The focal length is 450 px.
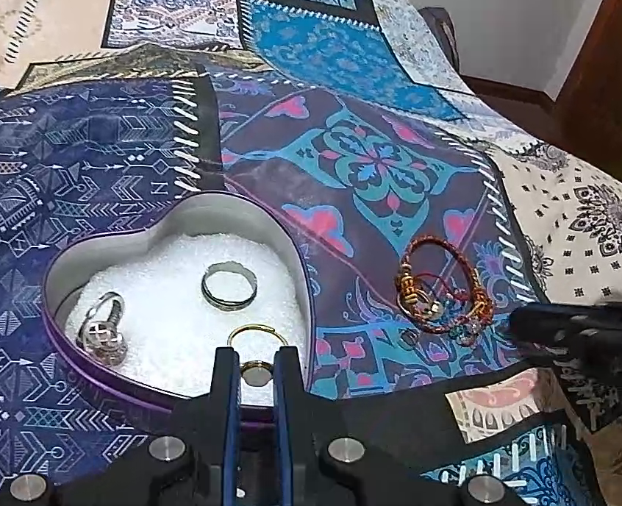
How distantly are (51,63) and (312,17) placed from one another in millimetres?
368

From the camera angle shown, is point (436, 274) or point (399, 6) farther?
point (399, 6)

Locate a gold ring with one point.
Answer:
[256, 339]

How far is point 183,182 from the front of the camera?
227mm

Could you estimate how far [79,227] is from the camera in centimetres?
19.3

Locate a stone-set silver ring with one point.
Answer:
(104, 334)

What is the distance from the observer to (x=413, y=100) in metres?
0.523

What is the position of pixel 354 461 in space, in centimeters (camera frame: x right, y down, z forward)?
(0.9, 3.8, 7.7)

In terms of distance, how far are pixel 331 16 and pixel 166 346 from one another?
1.961 feet

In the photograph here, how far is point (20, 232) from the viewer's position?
17.7 centimetres

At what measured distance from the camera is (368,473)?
0.075m

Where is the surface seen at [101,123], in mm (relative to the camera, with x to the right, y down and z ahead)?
(-115, -72, 224)

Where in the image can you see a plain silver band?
[229,286]

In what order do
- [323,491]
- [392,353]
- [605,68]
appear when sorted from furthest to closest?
[605,68] > [392,353] > [323,491]

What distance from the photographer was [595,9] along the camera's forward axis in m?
1.573

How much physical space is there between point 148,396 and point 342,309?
110mm

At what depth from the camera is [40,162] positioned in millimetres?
204

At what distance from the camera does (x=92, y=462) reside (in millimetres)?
127

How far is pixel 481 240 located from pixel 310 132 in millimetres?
125

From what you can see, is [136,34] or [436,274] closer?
[436,274]
